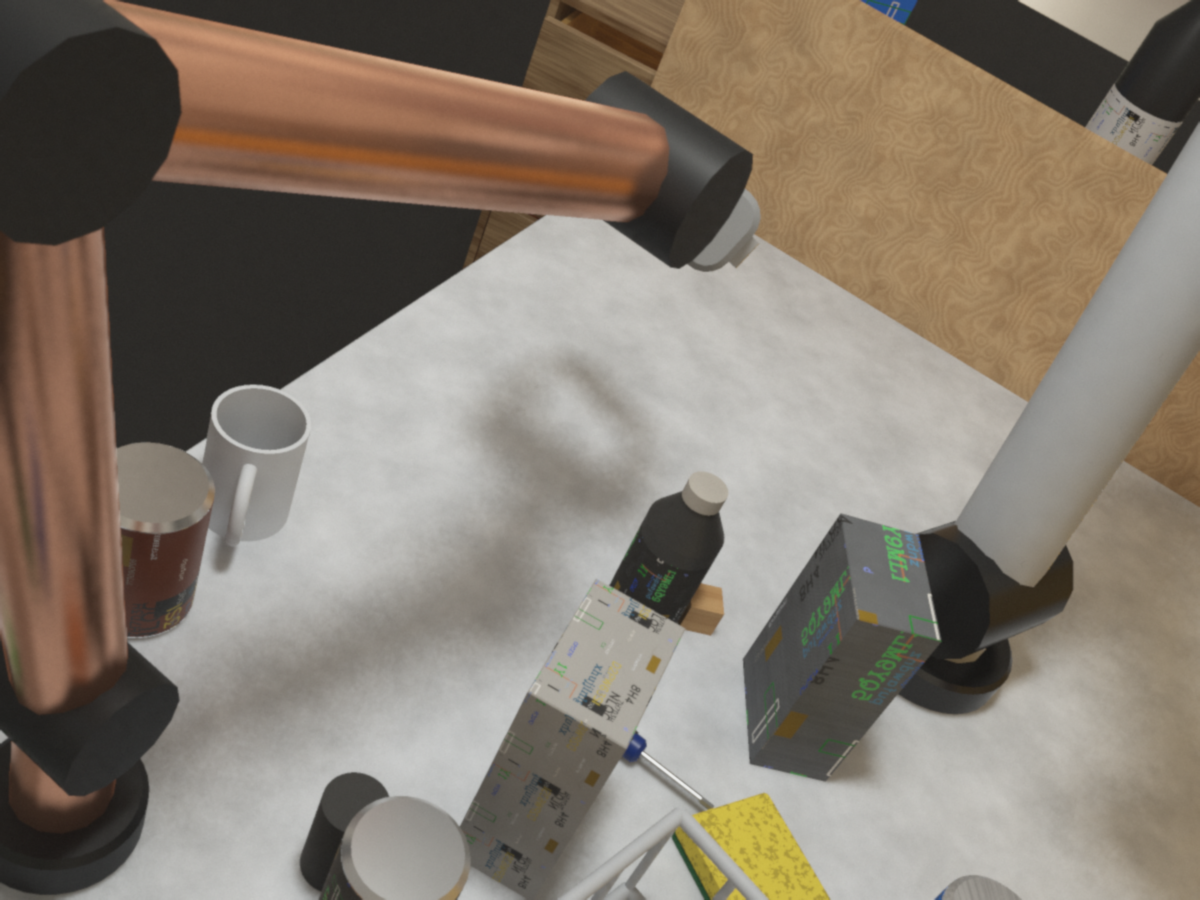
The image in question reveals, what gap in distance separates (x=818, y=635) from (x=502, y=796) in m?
0.25

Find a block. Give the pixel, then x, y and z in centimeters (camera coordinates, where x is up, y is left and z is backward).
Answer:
[703, 610], at (-12.1, -7.8, -97.0)

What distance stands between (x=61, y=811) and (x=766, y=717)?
18.23 inches

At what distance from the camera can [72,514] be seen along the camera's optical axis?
19.44 inches

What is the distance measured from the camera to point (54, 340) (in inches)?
16.62

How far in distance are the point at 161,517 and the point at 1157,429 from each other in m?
1.03

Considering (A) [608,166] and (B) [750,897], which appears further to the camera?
(B) [750,897]

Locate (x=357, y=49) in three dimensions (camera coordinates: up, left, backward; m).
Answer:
(0.860, 0.521, -2.759)

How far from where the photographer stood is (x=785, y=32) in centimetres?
133.2

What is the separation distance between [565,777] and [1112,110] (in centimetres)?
113.2

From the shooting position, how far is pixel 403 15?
294.3cm

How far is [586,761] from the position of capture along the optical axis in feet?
2.27

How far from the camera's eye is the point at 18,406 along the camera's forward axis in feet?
1.44

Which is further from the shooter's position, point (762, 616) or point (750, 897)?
point (762, 616)

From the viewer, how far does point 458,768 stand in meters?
0.83

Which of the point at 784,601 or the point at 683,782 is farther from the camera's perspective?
the point at 784,601

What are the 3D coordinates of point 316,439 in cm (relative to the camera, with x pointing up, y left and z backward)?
(0.8, 22.0, -99.9)

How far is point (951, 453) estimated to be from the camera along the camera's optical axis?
1.28m
